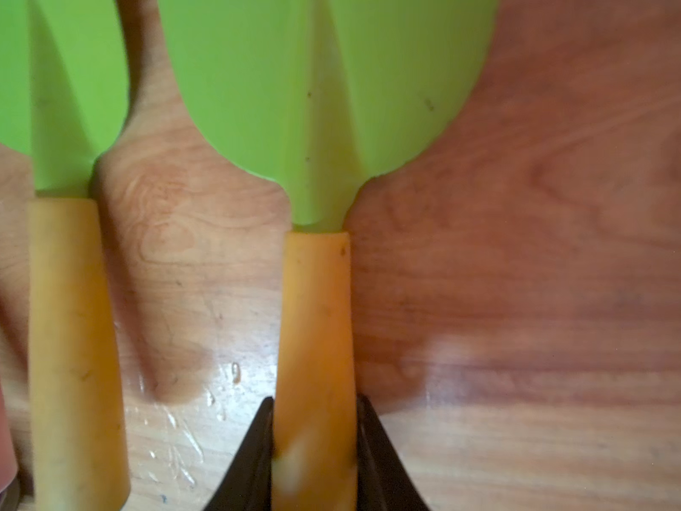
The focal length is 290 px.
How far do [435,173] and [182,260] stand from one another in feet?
0.27

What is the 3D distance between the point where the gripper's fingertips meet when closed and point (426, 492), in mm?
47

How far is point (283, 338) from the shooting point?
73mm

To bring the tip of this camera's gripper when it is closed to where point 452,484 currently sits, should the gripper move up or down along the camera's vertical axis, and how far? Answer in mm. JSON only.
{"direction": "down", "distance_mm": 23}

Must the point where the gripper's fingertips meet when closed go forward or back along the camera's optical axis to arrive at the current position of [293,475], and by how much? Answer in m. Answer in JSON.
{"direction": "back", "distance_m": 0.026}

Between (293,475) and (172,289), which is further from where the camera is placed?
(172,289)

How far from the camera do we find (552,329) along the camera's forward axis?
7.9 cm

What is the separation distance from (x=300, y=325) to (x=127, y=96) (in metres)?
0.08

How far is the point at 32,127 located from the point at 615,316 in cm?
16.6

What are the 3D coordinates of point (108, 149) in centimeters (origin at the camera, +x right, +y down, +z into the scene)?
(-7.2, -3.1, 8.2)

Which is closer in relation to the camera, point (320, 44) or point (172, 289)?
point (320, 44)

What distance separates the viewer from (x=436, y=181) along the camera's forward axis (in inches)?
2.83

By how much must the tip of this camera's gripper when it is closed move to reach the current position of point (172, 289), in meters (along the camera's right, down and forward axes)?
(-0.052, -0.038, 0.001)

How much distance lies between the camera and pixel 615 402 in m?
0.08

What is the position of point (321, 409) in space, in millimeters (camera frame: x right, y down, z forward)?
(-5, 35, 70)

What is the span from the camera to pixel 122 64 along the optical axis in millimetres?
72

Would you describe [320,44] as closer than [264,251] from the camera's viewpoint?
Yes

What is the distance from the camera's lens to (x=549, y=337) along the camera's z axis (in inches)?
3.14

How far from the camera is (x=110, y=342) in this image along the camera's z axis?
94 millimetres

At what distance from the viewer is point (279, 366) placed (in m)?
0.07

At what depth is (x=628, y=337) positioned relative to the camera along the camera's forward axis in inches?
3.01

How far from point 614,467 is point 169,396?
149 millimetres

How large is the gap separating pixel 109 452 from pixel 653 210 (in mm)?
165

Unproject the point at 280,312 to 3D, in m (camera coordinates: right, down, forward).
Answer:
(-0.020, 0.017, 0.091)

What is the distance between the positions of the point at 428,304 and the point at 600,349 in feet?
0.14
